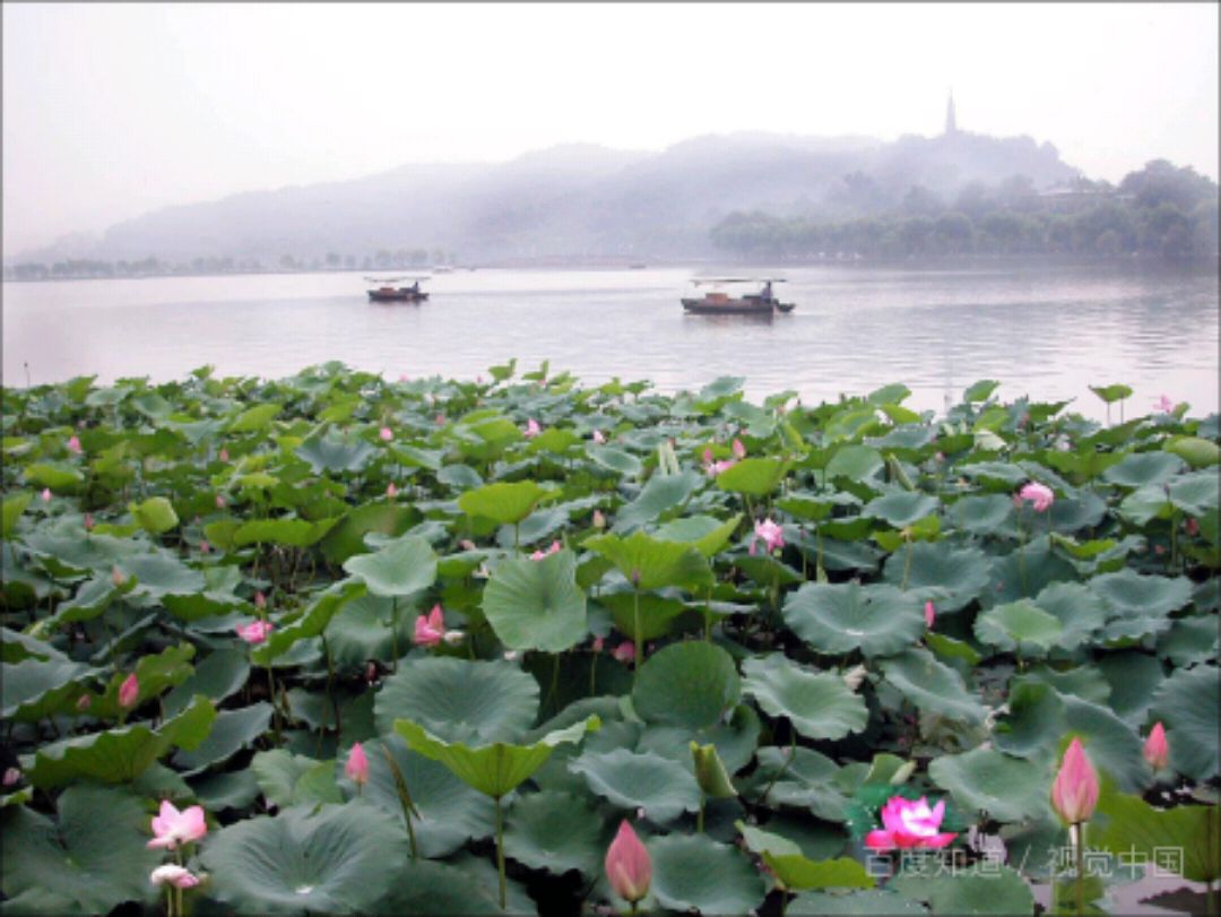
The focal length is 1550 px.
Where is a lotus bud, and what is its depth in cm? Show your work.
Location: (1074, 785)
Endpoints: (1073, 823), (1077, 738)
Apparent size = sqrt((1077 - 1073)^2 + (823 - 738)^2) = 85 px
Actual size: about 15.9 cm
Depth = focal length * actual size / apparent size = 1550 * 15.9 / 85 = 289.9 cm
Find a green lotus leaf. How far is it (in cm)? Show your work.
Location: (492, 758)
Endpoints: (412, 750), (599, 723)
Apparent size = sqrt((599 - 412)^2 + (750 - 723)^2) = 189 px
Actual size: about 39.3 cm
Depth = focal length * actual size / apparent size = 1550 * 39.3 / 189 = 322.3 cm
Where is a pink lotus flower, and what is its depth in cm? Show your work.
Location: (910, 825)
Endpoints: (865, 836), (958, 836)
Apparent size = 958 - 865 = 93 px
Actual size: about 18.6 cm
Depth = focal length * actual size / apparent size = 1550 * 18.6 / 93 = 310.0 cm
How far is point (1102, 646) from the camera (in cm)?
466.5
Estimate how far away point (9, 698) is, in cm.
405.5
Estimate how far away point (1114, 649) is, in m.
4.701
